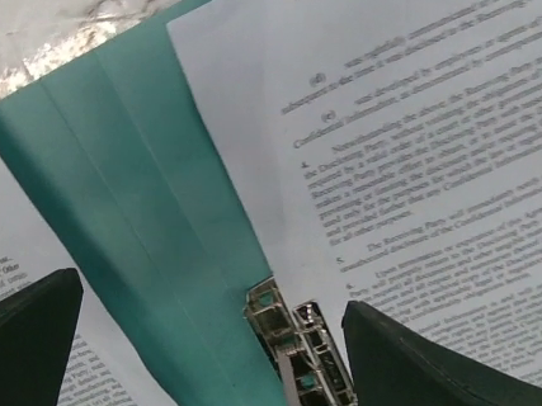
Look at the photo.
**Question:** How far does the folder located at (104, 141) lie from the point of view of this shot?
**Answer:** 17.5 cm

**Question:** What's the lateral misalignment of the folder located at (104, 141) relative to the jaws?
**Answer:** 3.6 cm left

